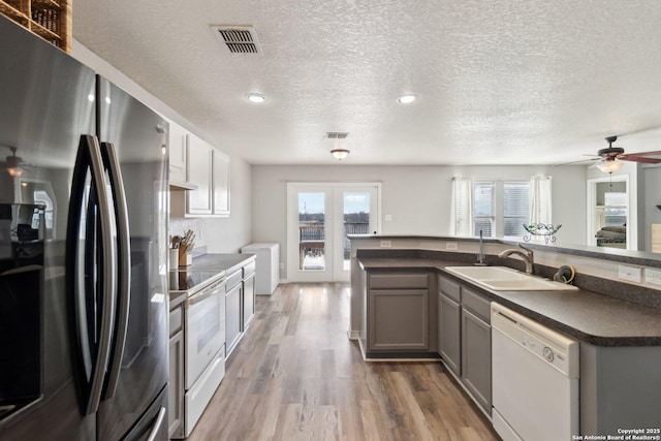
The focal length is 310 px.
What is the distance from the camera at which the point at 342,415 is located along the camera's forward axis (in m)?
2.10

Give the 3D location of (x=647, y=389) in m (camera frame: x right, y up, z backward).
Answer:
(1.25, -0.67, -1.21)

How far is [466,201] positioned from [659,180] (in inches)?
123

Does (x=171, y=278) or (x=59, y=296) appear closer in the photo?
(x=59, y=296)

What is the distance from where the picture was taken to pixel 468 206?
21.0ft

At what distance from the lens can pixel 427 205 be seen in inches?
254

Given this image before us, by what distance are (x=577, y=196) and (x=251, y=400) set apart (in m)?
7.45

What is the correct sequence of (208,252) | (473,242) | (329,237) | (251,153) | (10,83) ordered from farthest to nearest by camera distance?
(329,237) > (251,153) > (208,252) > (473,242) > (10,83)

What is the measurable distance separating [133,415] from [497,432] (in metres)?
1.93

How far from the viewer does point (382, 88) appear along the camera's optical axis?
2.50 meters

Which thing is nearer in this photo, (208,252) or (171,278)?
(171,278)

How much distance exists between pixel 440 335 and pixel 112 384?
2528 millimetres

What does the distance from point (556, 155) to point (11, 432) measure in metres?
6.84

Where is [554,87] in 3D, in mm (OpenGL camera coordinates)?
(1822, 1086, -2500)

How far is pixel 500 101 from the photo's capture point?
9.25 feet

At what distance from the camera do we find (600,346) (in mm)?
1196

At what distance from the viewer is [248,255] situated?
3.62 meters

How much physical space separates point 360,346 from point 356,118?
238 centimetres

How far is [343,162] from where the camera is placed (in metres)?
6.07

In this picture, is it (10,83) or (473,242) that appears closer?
(10,83)

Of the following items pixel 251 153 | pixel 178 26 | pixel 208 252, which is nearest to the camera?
pixel 178 26

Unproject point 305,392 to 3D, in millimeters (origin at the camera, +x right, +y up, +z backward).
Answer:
(-195, -1330, -2365)

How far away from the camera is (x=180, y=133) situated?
2.43 m
